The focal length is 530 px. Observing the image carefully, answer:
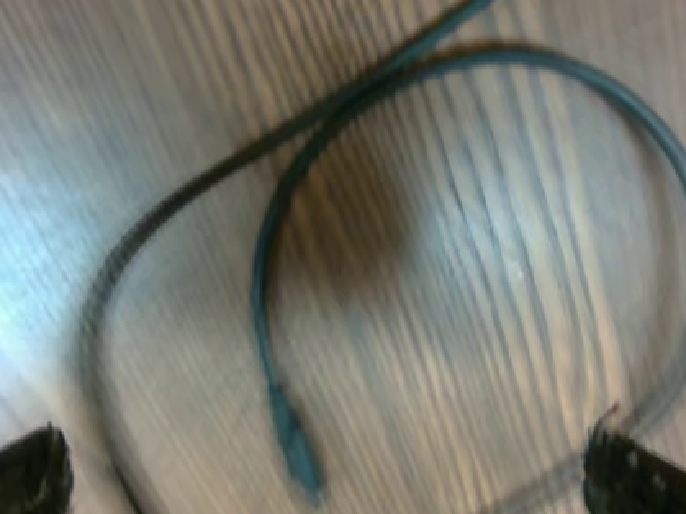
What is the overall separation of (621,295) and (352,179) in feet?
0.31

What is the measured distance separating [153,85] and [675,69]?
14.1 cm

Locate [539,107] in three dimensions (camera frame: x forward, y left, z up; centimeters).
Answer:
(14.8, -5.4, 4.1)

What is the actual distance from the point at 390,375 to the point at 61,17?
136mm

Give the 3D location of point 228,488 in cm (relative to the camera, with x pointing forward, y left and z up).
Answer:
(18.2, 4.0, -8.1)

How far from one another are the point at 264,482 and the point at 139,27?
0.481ft

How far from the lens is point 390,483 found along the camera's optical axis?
0.19 m

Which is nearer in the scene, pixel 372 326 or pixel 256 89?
pixel 256 89

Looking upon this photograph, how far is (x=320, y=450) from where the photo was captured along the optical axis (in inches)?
7.07

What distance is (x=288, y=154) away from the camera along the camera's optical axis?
0.480 ft

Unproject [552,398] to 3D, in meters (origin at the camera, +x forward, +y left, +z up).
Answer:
(0.180, -0.071, -0.048)

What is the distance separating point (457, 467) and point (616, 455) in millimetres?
109

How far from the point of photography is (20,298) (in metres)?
0.15

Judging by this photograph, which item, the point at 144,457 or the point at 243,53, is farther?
the point at 144,457

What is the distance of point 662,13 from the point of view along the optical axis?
0.14m

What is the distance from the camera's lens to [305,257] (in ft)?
0.51

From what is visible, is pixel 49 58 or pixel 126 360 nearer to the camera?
pixel 49 58

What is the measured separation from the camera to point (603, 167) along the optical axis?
0.508 ft

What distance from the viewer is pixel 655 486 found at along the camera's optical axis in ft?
0.25

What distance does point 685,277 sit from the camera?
16.8cm

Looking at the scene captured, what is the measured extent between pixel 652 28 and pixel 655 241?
0.200 feet
